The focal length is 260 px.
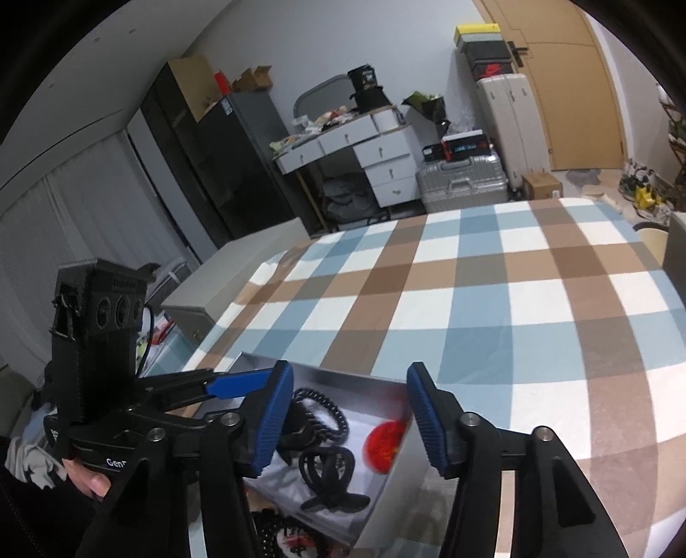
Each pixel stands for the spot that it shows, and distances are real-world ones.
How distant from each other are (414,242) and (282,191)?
1.757 meters

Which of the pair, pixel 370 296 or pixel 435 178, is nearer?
pixel 370 296

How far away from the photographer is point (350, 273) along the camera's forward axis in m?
0.410

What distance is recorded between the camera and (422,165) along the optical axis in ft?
4.176

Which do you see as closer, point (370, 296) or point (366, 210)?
point (370, 296)

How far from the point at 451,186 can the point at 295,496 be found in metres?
1.382

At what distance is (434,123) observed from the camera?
142.0 cm

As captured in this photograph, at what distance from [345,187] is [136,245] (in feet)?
8.577

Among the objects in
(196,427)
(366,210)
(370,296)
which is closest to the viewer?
(196,427)

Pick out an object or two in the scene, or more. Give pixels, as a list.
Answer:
- hair tie (325, 412)

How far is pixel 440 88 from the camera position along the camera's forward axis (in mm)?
1330

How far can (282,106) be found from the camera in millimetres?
1787

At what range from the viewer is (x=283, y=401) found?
0.098m

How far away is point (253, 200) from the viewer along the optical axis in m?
2.019

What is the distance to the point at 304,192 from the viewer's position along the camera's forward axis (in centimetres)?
201.9

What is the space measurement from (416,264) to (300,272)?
23.6 cm

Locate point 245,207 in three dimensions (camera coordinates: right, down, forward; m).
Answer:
(-0.936, -0.805, 2.119)

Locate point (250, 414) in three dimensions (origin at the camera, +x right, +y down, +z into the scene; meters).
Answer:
(-0.032, 0.037, 0.076)
